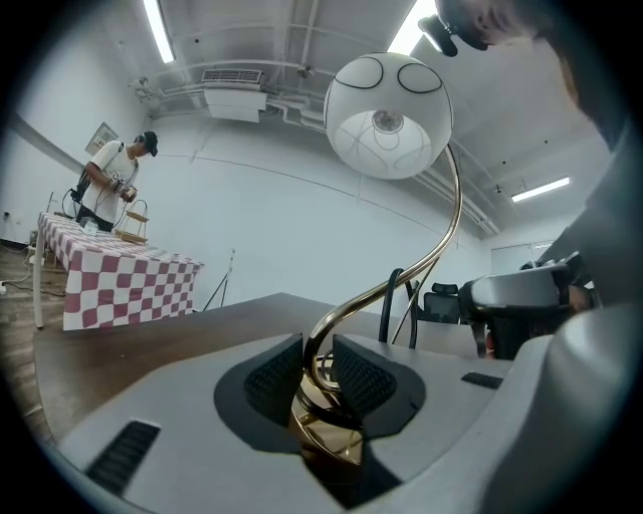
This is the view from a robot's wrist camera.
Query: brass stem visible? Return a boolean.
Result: True
